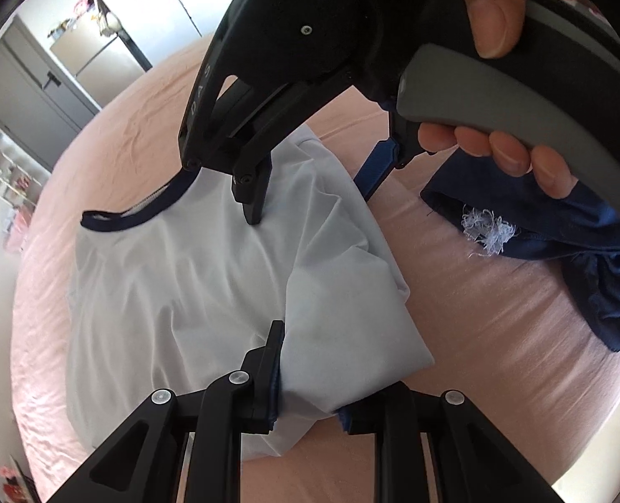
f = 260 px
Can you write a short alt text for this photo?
Black grippers handle a pale grey garment with a dark neckline on a pink-covered bed.
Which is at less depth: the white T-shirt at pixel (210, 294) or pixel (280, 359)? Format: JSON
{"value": "pixel (280, 359)"}
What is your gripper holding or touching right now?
Light grey fabric
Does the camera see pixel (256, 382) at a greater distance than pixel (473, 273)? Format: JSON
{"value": false}
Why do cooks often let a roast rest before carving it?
Resting helps the meat keep more of its juices when it is cut.
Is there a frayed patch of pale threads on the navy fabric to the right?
Yes, the navy fabric has a patch of pale, frayed threads.
